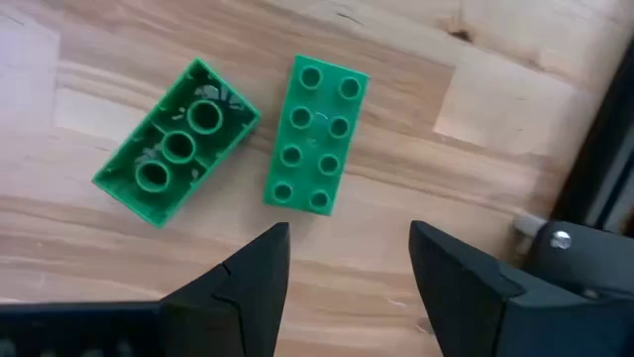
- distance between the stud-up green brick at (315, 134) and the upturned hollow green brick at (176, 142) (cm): 5.7
